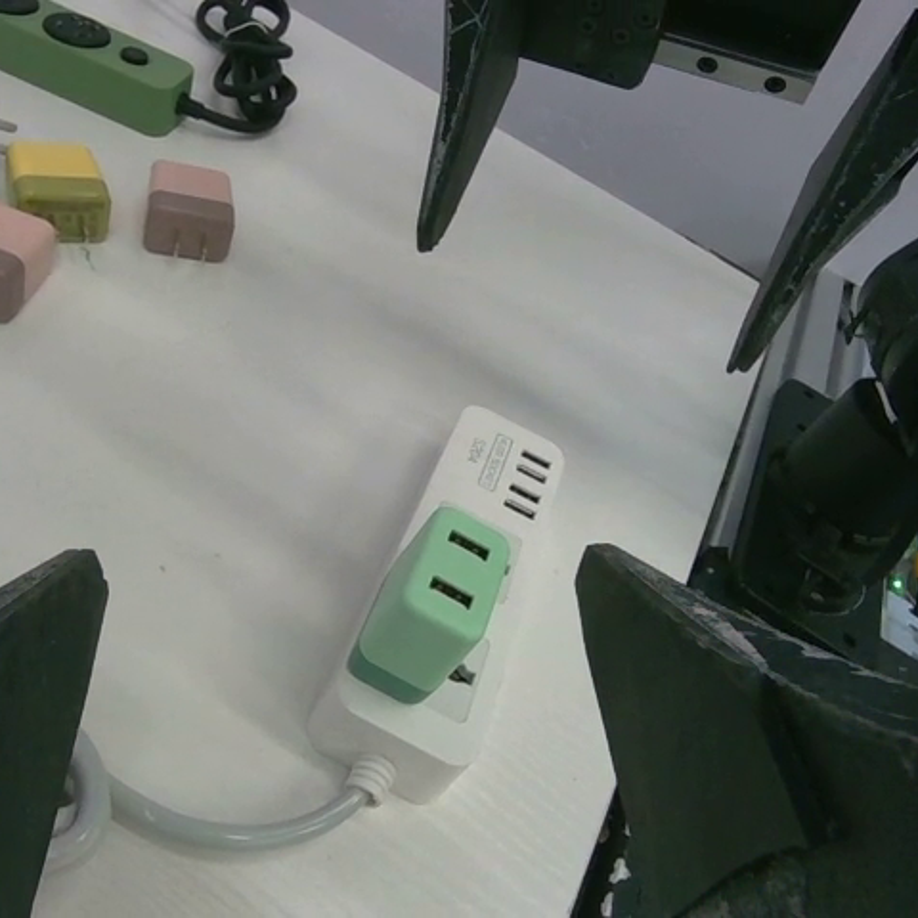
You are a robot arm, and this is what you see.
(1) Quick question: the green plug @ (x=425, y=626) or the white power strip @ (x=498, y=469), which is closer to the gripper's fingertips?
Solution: green plug
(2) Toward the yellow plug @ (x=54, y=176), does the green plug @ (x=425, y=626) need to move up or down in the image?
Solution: up
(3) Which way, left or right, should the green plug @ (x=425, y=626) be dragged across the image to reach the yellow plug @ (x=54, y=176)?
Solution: left
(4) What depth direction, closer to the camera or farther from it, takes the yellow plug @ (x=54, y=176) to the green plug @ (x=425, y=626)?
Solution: closer
